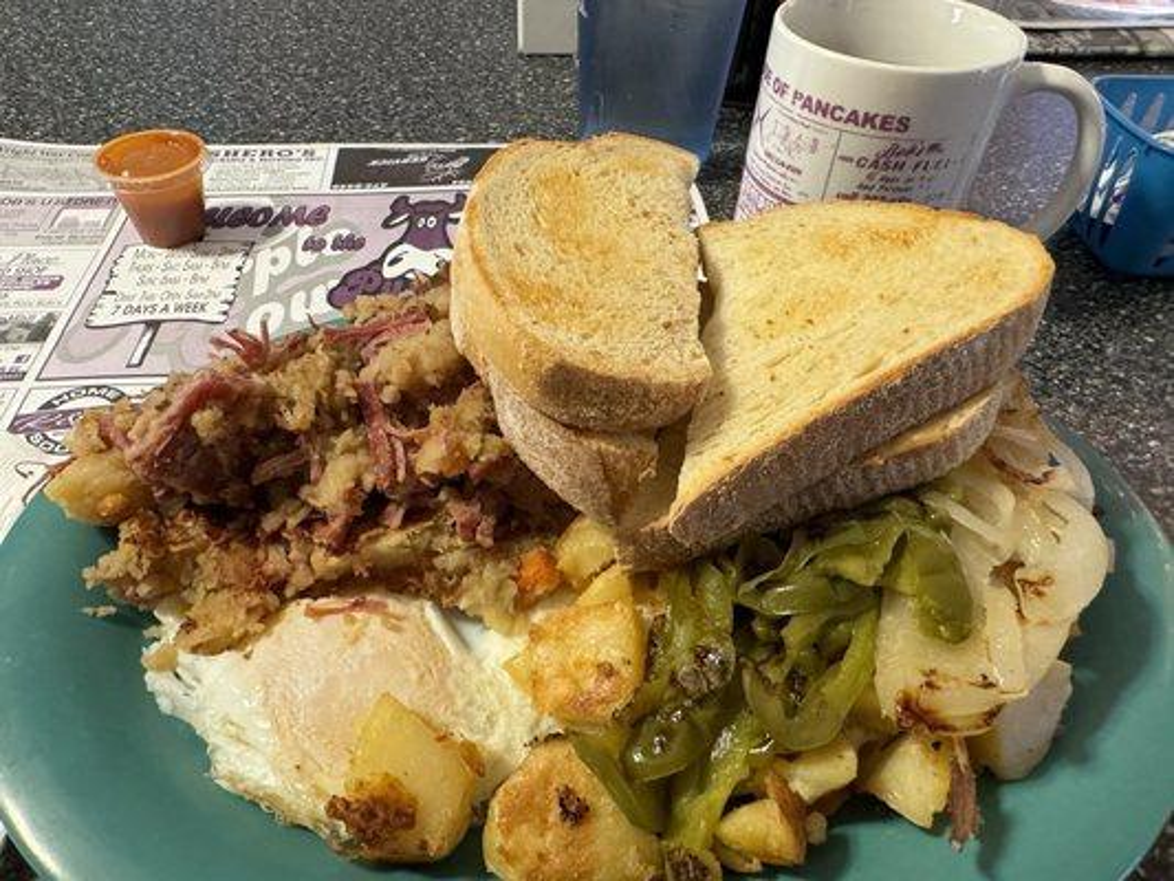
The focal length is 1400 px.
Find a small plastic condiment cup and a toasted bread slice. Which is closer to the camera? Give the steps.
Small plastic condiment cup: at (159, 183), depth ≈ 53.0 cm
Toasted bread slice: at (831, 490), depth ≈ 35.1 cm
Depths: 35.1 < 53.0
Answer: toasted bread slice
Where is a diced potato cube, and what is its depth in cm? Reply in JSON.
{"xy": [406, 787], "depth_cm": 32.2}
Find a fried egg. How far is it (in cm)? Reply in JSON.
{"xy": [331, 694], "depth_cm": 34.6}
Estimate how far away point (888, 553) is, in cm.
33.5
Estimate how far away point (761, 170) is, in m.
0.453
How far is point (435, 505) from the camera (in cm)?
37.4
